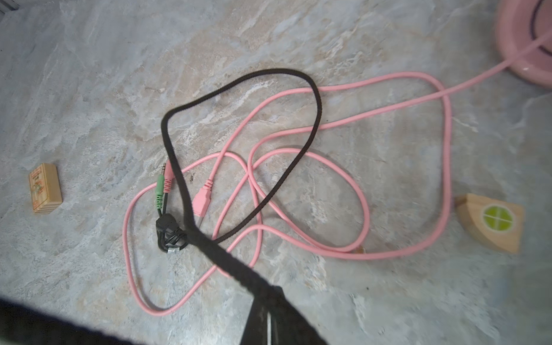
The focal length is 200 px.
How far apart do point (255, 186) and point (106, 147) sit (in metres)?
0.22

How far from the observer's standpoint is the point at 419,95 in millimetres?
185

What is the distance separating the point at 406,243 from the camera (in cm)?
15.6

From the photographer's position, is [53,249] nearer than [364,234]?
No

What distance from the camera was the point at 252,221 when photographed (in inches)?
7.38

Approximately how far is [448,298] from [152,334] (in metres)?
0.25

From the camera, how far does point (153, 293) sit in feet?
0.62

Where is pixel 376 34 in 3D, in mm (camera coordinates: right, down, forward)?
(99, -127, 211)

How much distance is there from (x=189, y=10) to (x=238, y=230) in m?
0.30

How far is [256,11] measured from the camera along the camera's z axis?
25.8 centimetres

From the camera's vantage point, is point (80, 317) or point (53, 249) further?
point (53, 249)

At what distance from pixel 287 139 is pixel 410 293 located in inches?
6.10

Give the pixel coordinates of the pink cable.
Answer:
(447,148)

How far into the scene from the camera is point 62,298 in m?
0.21

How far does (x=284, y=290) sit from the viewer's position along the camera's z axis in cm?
16.5

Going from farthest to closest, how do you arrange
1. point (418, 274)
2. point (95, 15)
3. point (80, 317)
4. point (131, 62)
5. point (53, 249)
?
point (95, 15) > point (131, 62) > point (53, 249) > point (80, 317) > point (418, 274)

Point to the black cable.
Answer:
[272, 71]

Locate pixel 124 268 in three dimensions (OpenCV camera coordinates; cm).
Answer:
(-16.4, 9.7, 20.5)

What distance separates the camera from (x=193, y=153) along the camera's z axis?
8.82 inches
